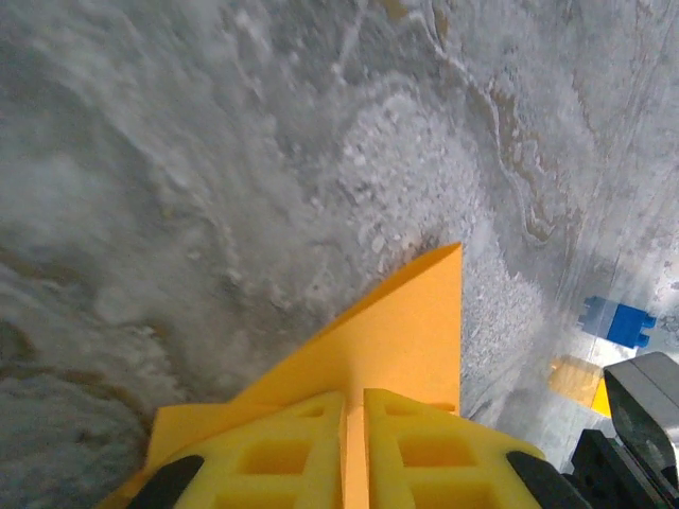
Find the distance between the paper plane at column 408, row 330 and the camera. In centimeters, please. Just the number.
10.4

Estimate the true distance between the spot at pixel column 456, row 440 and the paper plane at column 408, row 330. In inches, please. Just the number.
1.5

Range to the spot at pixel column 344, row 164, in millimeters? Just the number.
76

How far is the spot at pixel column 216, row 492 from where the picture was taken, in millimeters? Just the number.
56

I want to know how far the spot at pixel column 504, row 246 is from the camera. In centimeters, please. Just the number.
13.8

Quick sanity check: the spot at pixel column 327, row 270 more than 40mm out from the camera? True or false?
True.

